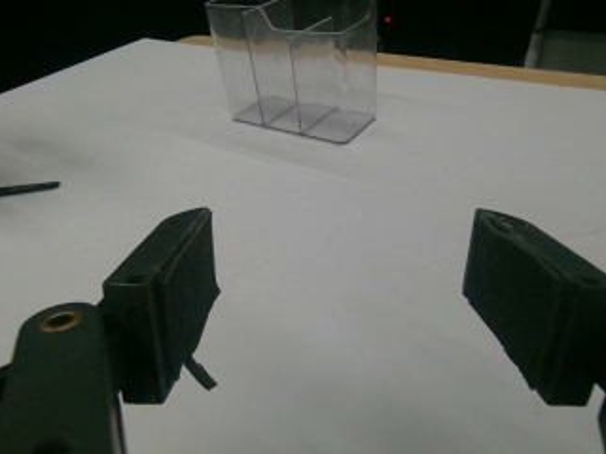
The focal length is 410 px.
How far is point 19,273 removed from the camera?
10.07 inches

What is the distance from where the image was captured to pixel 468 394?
165 mm

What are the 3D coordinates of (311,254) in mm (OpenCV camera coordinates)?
(5, 16, 239)

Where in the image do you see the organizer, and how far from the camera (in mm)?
[296, 65], 308 mm

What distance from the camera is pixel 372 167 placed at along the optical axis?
30.2cm

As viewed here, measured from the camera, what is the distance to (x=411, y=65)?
512 millimetres

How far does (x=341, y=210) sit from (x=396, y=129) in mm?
117

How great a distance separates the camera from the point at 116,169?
34.4cm

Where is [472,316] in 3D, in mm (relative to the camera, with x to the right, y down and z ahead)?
(80, 42, 192)

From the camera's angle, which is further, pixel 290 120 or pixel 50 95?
pixel 50 95

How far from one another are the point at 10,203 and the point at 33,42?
50.7cm

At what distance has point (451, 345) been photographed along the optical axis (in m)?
0.183

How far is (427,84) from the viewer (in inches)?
16.10

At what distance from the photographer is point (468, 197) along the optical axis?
0.862ft

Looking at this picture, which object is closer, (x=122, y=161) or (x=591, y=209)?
(x=591, y=209)

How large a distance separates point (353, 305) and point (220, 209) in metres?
0.124

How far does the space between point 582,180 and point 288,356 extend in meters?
0.220
